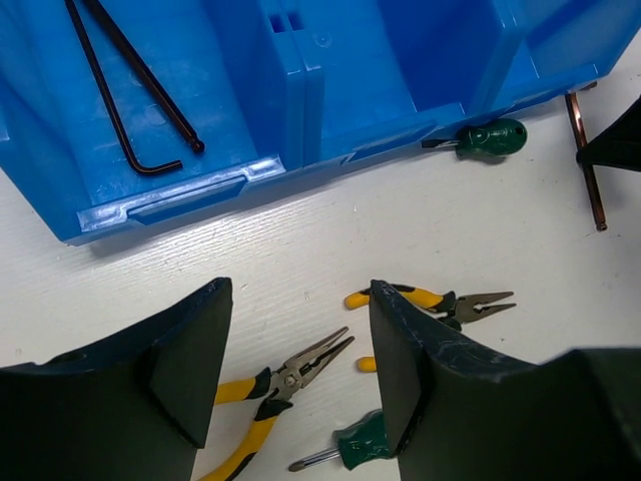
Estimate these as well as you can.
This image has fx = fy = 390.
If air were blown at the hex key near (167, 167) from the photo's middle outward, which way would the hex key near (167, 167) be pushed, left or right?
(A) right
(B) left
(B)
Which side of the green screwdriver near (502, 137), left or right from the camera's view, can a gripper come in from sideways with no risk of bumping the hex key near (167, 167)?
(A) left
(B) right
(B)
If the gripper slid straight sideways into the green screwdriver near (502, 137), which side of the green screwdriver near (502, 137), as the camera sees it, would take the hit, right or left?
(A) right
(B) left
(B)
